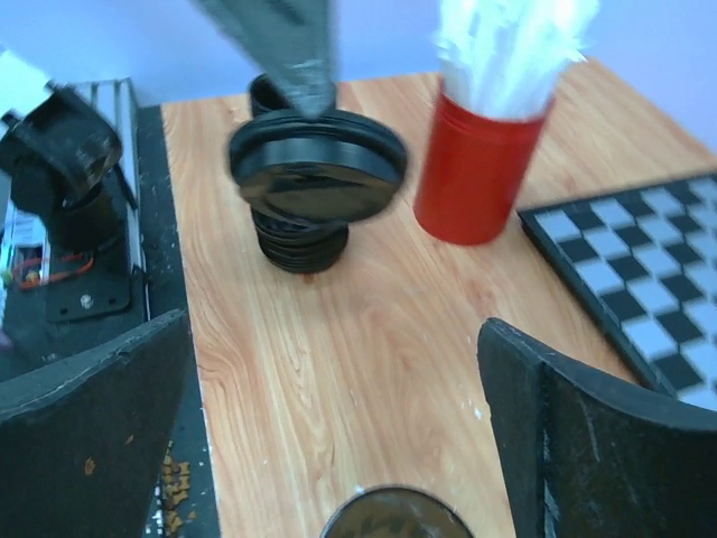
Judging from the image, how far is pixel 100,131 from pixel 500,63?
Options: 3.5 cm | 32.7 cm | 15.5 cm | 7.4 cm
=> 32.7 cm
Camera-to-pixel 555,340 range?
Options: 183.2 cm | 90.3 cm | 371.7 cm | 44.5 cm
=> 44.5 cm
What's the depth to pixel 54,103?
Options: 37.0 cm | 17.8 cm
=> 37.0 cm
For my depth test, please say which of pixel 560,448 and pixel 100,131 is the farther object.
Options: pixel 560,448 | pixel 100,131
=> pixel 100,131
